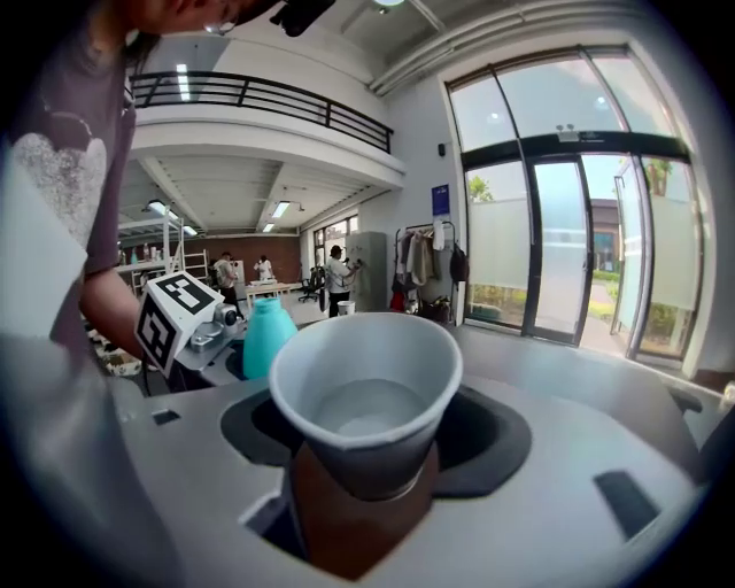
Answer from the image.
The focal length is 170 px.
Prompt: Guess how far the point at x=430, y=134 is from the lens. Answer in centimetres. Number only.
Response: 223.9

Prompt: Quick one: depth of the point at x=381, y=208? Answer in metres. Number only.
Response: 3.404

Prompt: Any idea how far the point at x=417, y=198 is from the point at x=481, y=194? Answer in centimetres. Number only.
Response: 103.3

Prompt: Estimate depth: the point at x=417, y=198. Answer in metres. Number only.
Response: 2.688

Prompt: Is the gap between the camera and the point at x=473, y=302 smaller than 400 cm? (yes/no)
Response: Yes.

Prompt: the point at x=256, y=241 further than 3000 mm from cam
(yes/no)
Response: Yes.

